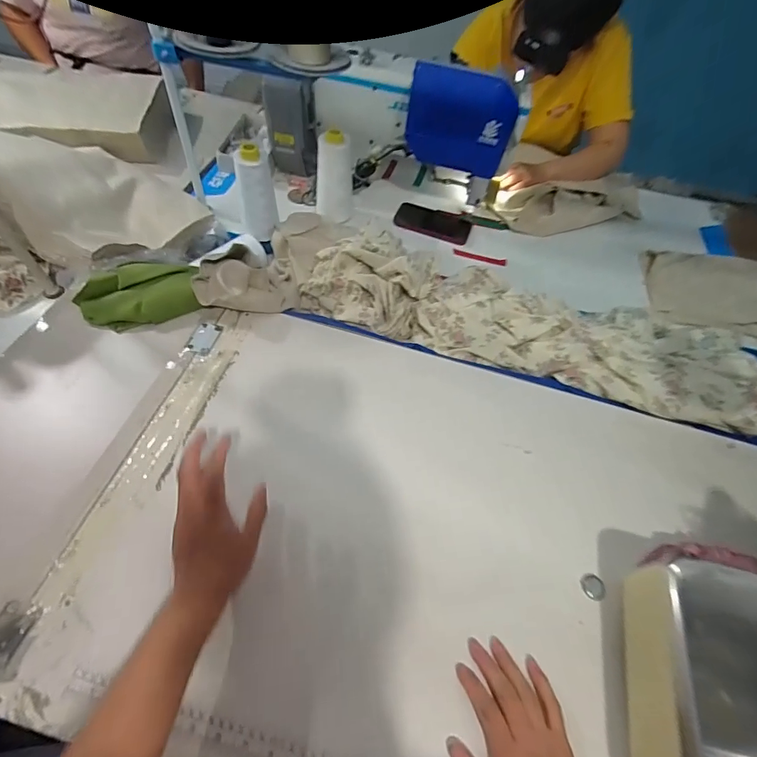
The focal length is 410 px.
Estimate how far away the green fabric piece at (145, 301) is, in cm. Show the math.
Opposite edges: (73, 303), (192, 283)
Real span ≈ 18.7 cm
Span in the image = √((192 - 73)² + (303 - 283)²) = 121 px
Distance from the camera = focal length × real span / span in the image = 410 × 18.7 / 121 = 63.4 cm
